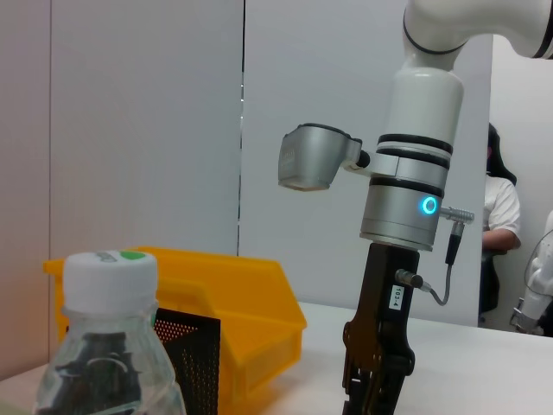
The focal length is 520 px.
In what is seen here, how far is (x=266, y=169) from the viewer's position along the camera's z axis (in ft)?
3.026

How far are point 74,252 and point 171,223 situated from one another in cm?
18.3

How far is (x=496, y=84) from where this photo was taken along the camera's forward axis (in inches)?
95.59

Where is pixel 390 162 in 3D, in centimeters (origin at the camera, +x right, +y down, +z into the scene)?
(9.3, -3.7, 41.2)

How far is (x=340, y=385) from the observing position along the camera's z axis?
541mm

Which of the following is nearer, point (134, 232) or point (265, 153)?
point (134, 232)

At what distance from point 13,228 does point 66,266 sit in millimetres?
408

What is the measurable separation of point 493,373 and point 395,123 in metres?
0.335

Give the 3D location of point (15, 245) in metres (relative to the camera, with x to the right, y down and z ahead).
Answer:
(-0.262, 0.037, 0.546)

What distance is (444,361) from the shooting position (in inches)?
24.48

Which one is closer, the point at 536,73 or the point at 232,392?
the point at 232,392

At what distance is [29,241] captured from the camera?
56.2 cm

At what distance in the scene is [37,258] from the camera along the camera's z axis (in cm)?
57.1

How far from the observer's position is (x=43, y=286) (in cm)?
58.0

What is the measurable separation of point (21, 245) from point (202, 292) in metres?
0.242

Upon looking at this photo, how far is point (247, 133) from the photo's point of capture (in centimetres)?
93.3

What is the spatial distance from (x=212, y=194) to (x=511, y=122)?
197.7 centimetres

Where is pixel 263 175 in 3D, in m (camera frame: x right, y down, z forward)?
(-0.014, -0.059, 0.925)

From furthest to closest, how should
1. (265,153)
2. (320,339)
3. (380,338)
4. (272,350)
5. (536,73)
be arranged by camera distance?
1. (536,73)
2. (265,153)
3. (320,339)
4. (272,350)
5. (380,338)

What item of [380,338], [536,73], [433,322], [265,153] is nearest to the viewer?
[380,338]

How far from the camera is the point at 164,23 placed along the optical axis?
2.436 ft

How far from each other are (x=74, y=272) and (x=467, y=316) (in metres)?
0.742

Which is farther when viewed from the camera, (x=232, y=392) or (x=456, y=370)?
(x=456, y=370)
